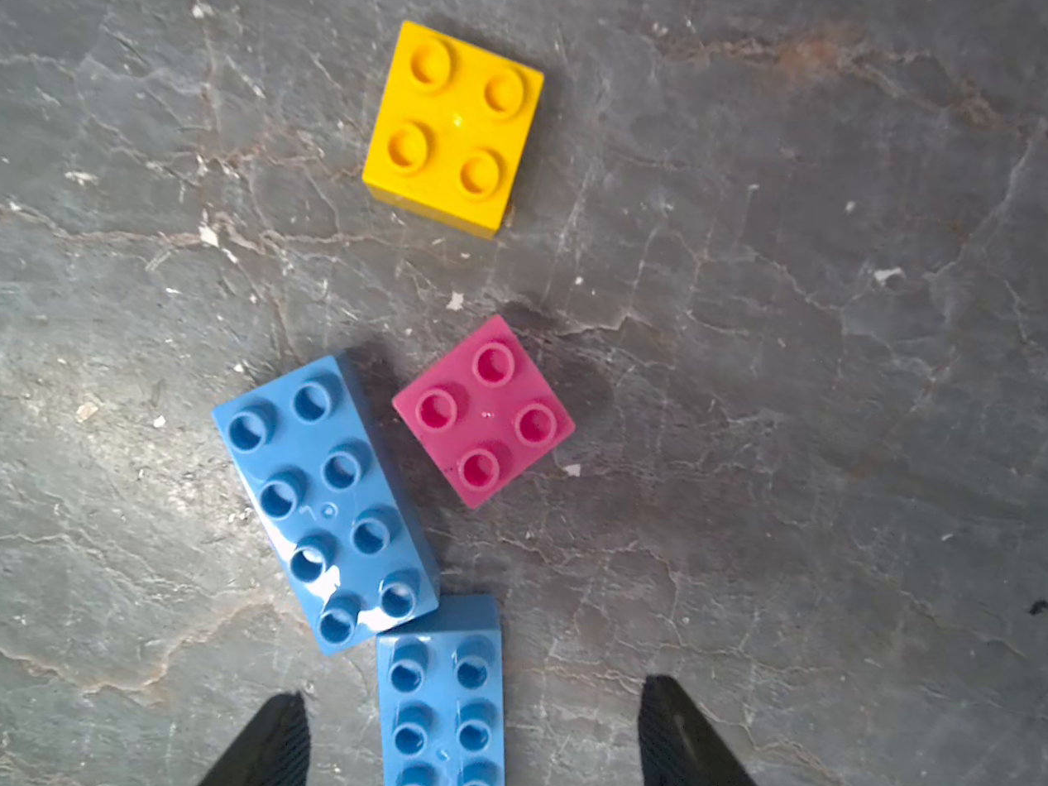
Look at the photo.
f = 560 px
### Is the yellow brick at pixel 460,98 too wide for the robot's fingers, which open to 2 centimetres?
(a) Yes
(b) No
(a)

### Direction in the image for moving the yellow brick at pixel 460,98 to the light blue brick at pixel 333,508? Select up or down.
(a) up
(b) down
(b)

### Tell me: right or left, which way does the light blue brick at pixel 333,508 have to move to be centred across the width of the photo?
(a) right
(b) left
(a)

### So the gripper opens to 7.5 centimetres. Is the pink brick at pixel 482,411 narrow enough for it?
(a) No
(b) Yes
(b)

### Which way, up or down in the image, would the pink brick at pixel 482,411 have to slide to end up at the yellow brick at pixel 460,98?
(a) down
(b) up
(b)

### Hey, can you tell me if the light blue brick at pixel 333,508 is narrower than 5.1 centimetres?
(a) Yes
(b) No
(a)

